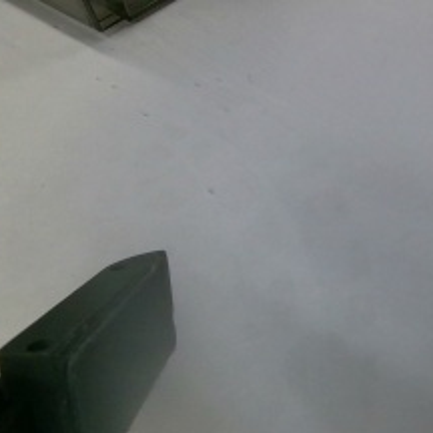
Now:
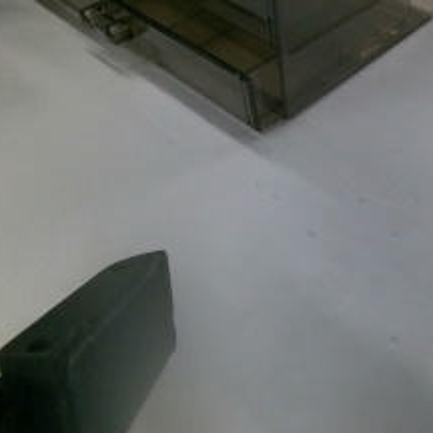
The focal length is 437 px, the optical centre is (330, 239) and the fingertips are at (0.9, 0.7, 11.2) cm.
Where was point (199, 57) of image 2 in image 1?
out of view
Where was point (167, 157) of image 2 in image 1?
[8, 60]
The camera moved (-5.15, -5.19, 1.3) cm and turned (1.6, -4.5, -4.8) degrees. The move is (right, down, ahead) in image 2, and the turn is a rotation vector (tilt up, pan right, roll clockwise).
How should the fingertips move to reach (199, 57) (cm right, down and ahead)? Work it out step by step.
Same point in image 1: out of view, so can't triangulate
Depth by eye: about 20.0 cm
Right of the camera = (x - centre x) * depth / focal length = (199 - 330) * 20.0 / 437 = -6.0 cm
Down from the camera = (y - centre y) * depth / focal length = (57 - 239) * 20.0 / 437 = -8.3 cm
From the fingertips = (right, down, depth) - fingertips = (-6.0, -8.3, 20.0) - (0.9, 0.7, 11.2) = (-6.9, -9.0, 8.8) cm
Between the fingers? no
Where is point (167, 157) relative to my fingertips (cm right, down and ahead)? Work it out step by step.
Same point in image 1: (8, 60)
Lens distortion: small
With the camera's turn undone = (8, 60) rotated by (-1.6, 4.5, 4.8) degrees = (76, 59)
Disparity in y = 59 - 157 = -98 px
Pixels from centre = 59 - 239 = -180 px
Depth = (focal length * move down - pixels from centre * move ahead) / disparity = (437 * (-5.19) - (-180) * 1.3) / (-98) = (-2268.03 - (-234)) / (-98) = -2034.03 / (-98) = 20.8 cm
Right of the camera = (x - centre x) * depth / focal length = (167 - 330) * 20.8 / 437 = -7.8 cm
Down from the camera = (y - centre y) * depth / focal length = (157 - 239) * 20.8 / 437 = -3.9 cm
From the fingertips = (right, down, depth) - fingertips = (-7.8, -3.9, 20.8) - (0.9, 0.7, 11.2) = (-8.7, -4.6, 9.6) cm
Between the fingers? no
